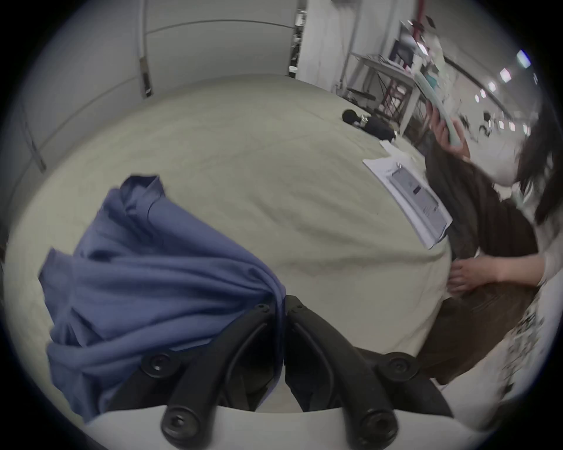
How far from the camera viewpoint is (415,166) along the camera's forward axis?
32.4 centimetres

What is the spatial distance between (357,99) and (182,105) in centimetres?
125.5

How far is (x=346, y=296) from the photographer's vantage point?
0.495ft

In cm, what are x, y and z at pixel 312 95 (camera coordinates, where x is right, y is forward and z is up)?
(11.2, 48.2, 47.6)

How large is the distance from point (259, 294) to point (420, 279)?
0.23 meters

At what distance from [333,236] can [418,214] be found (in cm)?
19.7

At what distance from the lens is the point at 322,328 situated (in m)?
0.07

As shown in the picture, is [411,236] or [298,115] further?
[298,115]

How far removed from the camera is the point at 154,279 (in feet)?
0.36

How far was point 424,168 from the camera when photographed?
1.098 ft

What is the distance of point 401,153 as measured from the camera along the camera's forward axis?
350mm

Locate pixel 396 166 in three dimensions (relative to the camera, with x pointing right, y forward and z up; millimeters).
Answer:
(253, 295, 131)

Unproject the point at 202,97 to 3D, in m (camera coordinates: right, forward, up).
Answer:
(-0.228, 0.350, 0.370)

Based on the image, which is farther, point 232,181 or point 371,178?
point 371,178

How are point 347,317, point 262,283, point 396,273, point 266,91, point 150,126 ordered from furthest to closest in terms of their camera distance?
point 266,91, point 150,126, point 396,273, point 347,317, point 262,283

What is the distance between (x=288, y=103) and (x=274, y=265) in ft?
1.43

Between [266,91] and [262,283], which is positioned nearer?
[262,283]

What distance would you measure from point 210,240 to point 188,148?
18.9 cm

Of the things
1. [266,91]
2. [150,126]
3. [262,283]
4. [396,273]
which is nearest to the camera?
[262,283]

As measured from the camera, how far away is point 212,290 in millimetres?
118

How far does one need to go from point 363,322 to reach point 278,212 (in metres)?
0.15

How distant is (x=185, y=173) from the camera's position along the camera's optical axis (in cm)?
19.1

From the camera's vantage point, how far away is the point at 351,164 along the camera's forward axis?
267mm
